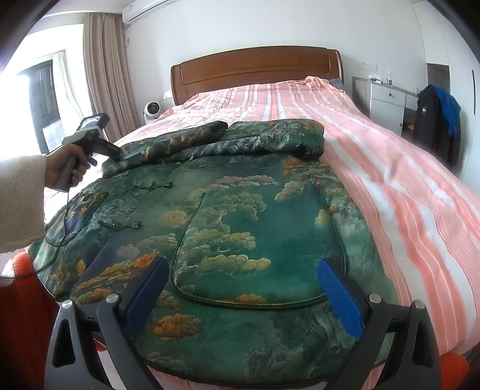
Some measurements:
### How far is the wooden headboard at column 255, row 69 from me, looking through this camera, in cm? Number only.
175.3

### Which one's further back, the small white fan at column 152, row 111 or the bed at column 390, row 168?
small white fan

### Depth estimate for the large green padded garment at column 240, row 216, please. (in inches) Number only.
7.4

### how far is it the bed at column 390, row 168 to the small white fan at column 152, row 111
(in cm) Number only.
298.9

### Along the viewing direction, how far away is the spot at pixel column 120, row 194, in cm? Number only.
28.6

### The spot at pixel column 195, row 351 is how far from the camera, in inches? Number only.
3.5

